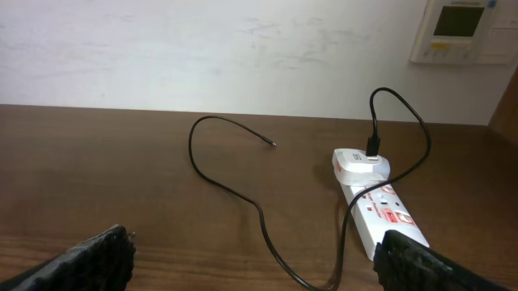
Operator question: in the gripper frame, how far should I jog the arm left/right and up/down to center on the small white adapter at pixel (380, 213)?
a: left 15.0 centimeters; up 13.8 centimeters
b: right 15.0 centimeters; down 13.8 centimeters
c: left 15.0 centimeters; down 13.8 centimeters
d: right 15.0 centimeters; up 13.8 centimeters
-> b
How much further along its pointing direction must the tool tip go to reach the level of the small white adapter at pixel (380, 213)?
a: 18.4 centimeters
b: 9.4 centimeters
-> a
